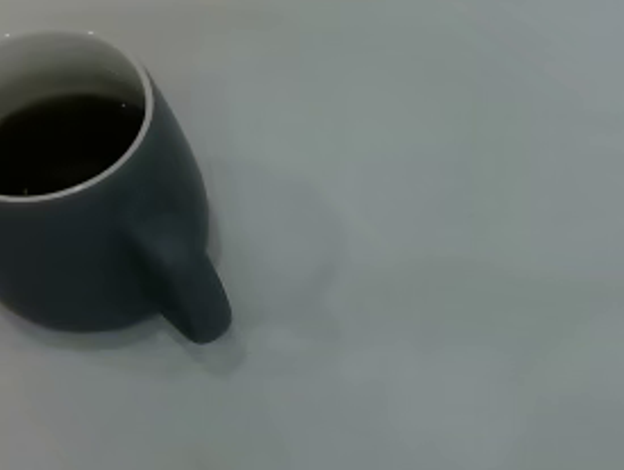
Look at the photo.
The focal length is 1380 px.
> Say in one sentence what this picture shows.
A dark grey mug with a pale inside, holding a dark liquid, sits on a plain light grey surface.
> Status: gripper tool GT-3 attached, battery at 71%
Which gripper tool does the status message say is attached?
GT-3
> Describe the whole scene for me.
A dark mug with a whitish rim and interior stands at the left, partly cut off by the edge of the photo. It has some dark liquid in it, and its handle points toward the lower right. The rest of the view is a bare, pale grey surface with soft shadows.
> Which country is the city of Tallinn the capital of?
Estonia
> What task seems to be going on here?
Unclear, perhaps approaching a mug
> What distance is pixel (373, 269) from the camera at in millimeters? A rough figure will do. Number only.
565
